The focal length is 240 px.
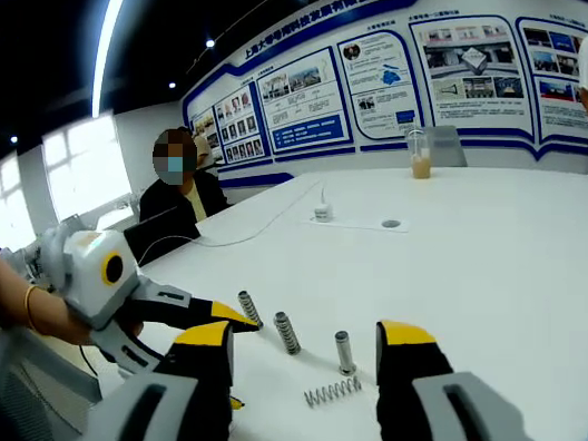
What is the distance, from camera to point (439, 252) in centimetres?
33.2

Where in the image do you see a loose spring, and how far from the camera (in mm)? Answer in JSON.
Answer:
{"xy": [333, 391], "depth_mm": 175}

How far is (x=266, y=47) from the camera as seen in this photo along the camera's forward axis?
2332 mm

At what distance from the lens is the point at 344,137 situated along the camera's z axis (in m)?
2.295

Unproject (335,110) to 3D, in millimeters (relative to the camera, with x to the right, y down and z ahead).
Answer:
(423, -1134, 2205)

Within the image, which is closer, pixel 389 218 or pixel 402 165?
pixel 389 218

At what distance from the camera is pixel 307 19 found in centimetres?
184.4

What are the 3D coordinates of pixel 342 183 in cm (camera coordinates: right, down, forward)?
(19.3, -14.9, 91.5)

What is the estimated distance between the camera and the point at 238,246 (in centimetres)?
55.7

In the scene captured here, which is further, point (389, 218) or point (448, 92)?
point (448, 92)

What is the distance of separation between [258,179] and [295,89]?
1.504 m

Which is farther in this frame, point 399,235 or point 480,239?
point 399,235

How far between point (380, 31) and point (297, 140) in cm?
158.9

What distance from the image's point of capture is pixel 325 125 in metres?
2.366

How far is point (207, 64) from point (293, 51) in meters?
1.903

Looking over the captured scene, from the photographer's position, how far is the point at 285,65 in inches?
90.55

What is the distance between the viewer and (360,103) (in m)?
2.003

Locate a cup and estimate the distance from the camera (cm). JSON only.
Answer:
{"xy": [422, 167], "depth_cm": 71.0}

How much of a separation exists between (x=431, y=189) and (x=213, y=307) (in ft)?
2.185
